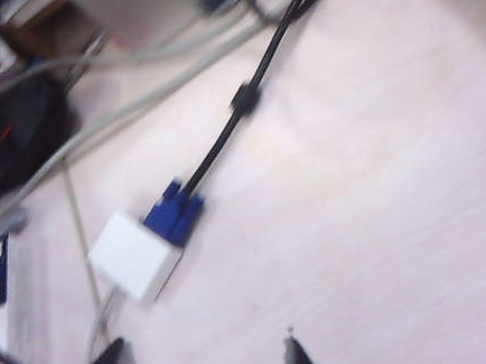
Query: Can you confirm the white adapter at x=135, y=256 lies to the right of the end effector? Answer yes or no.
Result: no
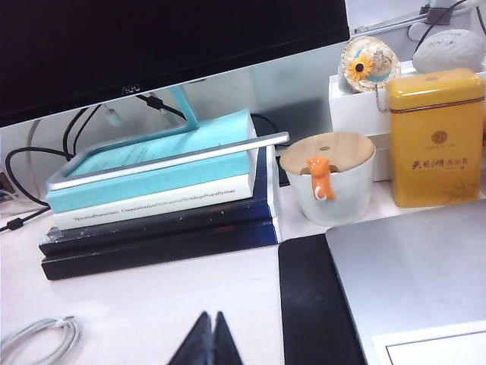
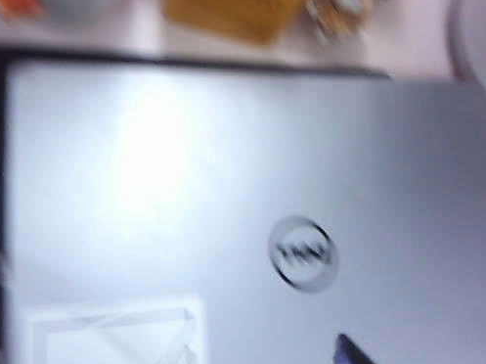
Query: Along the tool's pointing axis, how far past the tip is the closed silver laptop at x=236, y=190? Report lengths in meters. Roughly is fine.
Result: 0.16 m
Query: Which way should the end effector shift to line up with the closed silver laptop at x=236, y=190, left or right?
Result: right
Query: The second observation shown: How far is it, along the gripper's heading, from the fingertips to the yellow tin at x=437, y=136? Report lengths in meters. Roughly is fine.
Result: 0.26 m
